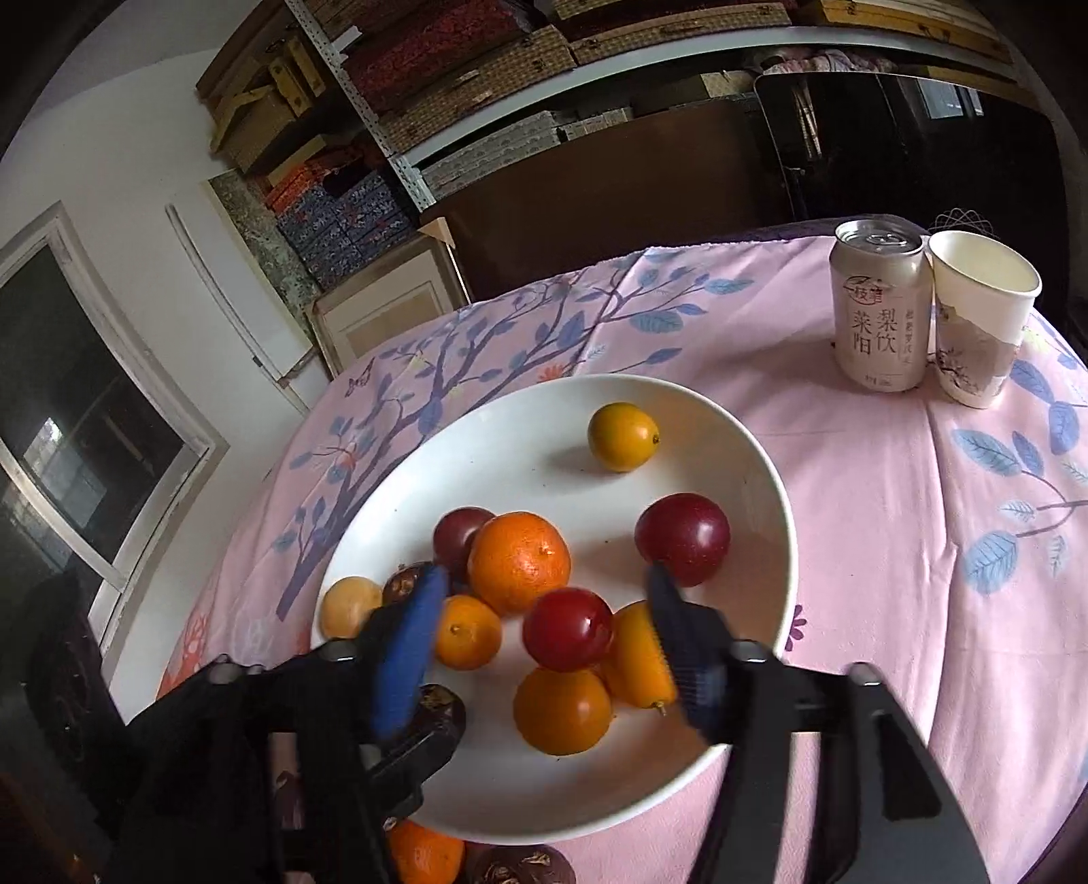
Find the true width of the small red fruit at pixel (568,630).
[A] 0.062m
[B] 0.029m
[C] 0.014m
[B]
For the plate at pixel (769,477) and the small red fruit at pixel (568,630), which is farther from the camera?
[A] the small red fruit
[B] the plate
[B]
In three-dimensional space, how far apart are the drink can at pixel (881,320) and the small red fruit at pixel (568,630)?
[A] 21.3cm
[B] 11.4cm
[A]
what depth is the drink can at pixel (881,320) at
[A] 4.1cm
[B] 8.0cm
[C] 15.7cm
[C]
